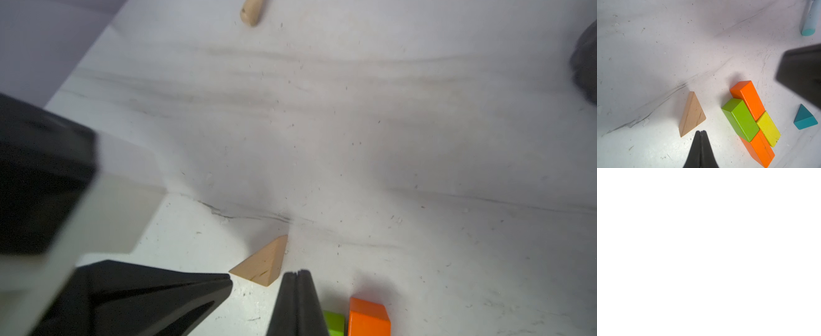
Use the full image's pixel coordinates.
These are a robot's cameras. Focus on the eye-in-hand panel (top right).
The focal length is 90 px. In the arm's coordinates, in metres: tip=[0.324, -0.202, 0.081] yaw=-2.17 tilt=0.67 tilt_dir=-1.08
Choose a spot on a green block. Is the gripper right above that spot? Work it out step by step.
Green block: at (741, 117)
Spot straight below the gripper: (693, 126)
Gap right in the picture ≈ 0.078 m
Gap up in the picture ≈ 0.004 m
Picture right, in the arm's axes = (cos(yaw), sin(yaw)) = (cos(-2.17), sin(-2.17)) = (-0.564, -0.826)
Picture up, in the arm's axes = (-sin(yaw), cos(yaw)) = (0.826, -0.564)
Move = gap right · picture right + gap up · picture up = 0.078 · (-0.564, -0.826) + 0.004 · (0.826, -0.564) = (-0.041, -0.067) m
Target = tip + move = (0.324, -0.202) + (-0.041, -0.067) = (0.283, -0.269) m
Length of the move = √((-0.041)² + (-0.067)²) = 0.079 m
Lined up (within 0.02 m)? 0.079 ≥ 0.02, so no
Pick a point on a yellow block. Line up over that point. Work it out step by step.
Yellow block: at (769, 127)
Spot straight below the gripper: (693, 126)
Gap right in the picture ≈ 0.141 m
Gap up in the picture ≈ -0.019 m
Picture right, in the arm's axes = (cos(yaw), sin(yaw)) = (cos(-2.17), sin(-2.17)) = (-0.564, -0.826)
Picture up, in the arm's axes = (-sin(yaw), cos(yaw)) = (0.826, -0.564)
Move = gap right · picture right + gap up · picture up = 0.141 · (-0.564, -0.826) + (-0.019) · (0.826, -0.564) = (-0.095, -0.106) m
Target = tip + move = (0.324, -0.202) + (-0.095, -0.106) = (0.229, -0.308) m
Length of the move = √((-0.095)² + (-0.106)²) = 0.142 m
Lined up before moving (within 0.02 m)? 0.142 ≥ 0.02, so no
